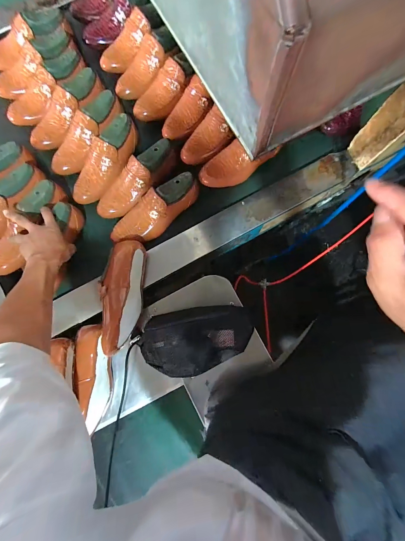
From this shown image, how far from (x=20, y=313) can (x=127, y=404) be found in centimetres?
36.0

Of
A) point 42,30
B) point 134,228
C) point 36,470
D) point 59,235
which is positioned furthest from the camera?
point 42,30

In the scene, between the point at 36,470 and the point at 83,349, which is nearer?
the point at 36,470

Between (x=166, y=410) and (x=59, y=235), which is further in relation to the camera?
(x=166, y=410)

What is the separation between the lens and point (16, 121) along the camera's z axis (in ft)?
2.274

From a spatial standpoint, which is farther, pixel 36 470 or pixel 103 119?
pixel 103 119

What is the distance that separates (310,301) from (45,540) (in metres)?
0.933

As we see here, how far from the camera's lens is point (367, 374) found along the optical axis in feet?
1.750

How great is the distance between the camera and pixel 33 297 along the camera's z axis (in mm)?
394

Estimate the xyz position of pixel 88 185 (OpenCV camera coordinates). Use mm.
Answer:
(-300, -223, 648)

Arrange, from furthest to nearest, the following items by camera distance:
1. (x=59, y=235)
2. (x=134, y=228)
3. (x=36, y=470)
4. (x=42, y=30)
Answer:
(x=42, y=30) → (x=134, y=228) → (x=59, y=235) → (x=36, y=470)

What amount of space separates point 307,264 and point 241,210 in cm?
43.6

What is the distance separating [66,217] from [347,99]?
58.9cm

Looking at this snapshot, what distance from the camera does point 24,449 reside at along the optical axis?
20.9cm

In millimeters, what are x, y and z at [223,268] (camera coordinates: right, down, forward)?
(80, -8, 952)

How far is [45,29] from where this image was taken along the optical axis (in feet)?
2.266

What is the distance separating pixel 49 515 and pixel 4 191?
2.203 feet

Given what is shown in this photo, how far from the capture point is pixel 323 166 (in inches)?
25.68

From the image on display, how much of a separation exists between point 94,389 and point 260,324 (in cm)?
61.2

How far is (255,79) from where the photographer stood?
20.6 centimetres

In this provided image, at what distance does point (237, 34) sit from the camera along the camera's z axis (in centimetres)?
19.9

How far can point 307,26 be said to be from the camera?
152 mm

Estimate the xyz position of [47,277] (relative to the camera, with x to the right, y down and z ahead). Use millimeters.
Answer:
(-277, 13, 442)
